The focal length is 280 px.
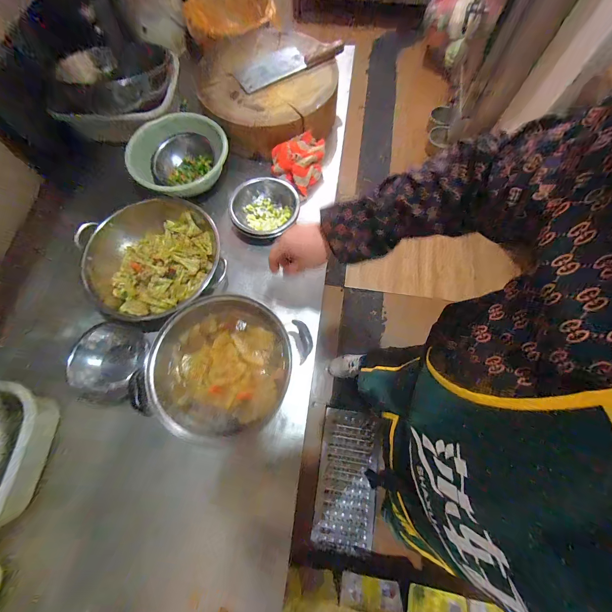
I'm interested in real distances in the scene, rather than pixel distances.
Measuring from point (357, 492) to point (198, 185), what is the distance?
1.316m

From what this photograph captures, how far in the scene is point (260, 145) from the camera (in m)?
0.770

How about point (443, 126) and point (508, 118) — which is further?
point (443, 126)

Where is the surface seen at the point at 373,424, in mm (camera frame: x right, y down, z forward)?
(309, 548, 1317)

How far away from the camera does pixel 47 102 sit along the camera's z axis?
711mm

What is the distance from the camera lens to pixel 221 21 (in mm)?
1021

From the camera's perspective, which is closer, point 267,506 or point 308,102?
point 308,102

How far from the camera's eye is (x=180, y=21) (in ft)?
3.029

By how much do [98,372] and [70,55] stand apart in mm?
849

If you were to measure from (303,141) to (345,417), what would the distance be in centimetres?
114.1

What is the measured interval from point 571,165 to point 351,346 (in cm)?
120.8

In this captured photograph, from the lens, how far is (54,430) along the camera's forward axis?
616mm

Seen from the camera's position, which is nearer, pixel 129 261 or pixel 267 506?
pixel 129 261

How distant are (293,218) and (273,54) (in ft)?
1.687

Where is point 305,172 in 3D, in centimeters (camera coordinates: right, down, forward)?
(-0.2, -35.1, 75.0)

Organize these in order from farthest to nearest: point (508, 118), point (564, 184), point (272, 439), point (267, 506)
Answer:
point (508, 118), point (267, 506), point (272, 439), point (564, 184)

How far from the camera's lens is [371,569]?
3.597 feet

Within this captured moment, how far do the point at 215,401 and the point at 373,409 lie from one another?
0.972m

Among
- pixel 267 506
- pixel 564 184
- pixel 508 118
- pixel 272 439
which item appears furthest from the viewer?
pixel 508 118

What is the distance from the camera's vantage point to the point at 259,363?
1.838 feet

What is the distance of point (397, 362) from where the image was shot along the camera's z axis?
1334 mm

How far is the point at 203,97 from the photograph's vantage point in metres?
0.726

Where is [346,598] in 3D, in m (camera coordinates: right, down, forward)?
(0.143, 1.040, 1.014)
